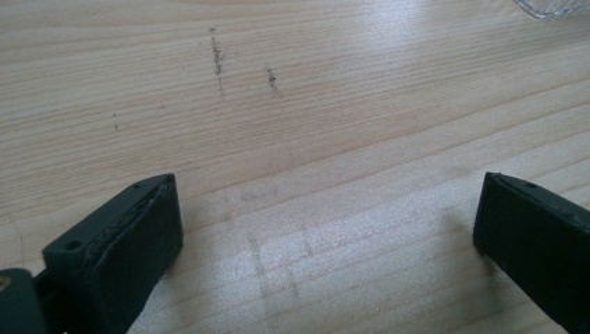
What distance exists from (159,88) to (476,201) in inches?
5.19

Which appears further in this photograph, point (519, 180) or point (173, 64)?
point (173, 64)

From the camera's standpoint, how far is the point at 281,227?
0.103 meters

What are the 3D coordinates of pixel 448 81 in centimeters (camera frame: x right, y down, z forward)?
(6.6, -3.7, 12.9)

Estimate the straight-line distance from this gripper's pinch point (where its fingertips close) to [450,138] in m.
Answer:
0.054

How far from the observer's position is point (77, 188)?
0.108m

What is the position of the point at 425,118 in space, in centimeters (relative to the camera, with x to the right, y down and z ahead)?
(5.2, -1.9, 12.1)

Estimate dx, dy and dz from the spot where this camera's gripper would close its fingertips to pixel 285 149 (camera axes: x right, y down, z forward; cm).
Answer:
(-1.3, -1.4, 0.2)

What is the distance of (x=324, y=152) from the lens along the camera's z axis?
115 millimetres

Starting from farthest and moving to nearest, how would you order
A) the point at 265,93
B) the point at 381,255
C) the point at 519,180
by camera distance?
1. the point at 265,93
2. the point at 381,255
3. the point at 519,180

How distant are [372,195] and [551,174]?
68 millimetres

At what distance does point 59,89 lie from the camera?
12.7 centimetres

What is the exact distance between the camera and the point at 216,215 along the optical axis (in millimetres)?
104

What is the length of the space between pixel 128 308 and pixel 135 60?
0.111 metres

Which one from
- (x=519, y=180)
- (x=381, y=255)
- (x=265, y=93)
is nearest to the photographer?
(x=519, y=180)

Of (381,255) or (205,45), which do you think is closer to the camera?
(381,255)

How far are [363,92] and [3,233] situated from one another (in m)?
0.140

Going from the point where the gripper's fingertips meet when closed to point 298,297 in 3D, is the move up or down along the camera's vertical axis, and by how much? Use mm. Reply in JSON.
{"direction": "down", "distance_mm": 33}

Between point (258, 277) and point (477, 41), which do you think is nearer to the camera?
point (258, 277)

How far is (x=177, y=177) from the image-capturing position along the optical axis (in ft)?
0.360

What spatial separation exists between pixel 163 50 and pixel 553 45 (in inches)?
7.02

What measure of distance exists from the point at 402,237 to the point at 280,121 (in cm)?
6.2

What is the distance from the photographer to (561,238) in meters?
0.063

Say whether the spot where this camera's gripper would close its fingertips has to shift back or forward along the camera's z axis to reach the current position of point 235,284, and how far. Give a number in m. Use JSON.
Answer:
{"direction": "back", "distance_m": 0.019}

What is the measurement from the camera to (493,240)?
3.24 inches

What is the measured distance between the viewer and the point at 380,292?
94mm

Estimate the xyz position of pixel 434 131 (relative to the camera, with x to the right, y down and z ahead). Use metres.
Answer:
(0.055, -0.014, 0.118)
